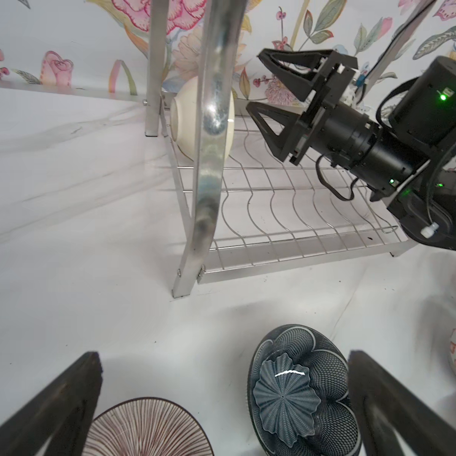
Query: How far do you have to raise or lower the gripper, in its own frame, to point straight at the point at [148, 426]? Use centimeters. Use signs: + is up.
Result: -14.8
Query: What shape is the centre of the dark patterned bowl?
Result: Like a pleated star or flower
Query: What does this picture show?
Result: A black robot gripper is held over a metal dish rack on a white surface, with patterned crockery in the foreground.
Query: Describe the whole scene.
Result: A metal dish rack stands on a white, faintly veined surface in front of a floral-patterned backdrop, with a pale piece of crockery in it. A black robot gripper reaches in over the rack from the right. Nearer the camera are a dark patterned bowl and a round item with thin radiating lines, and the blurry tips of another gripper show at the bottom corners.
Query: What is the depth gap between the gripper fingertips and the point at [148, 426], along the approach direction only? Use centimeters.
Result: 5.7
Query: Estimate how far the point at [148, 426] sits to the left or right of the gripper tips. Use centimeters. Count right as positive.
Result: -6.1
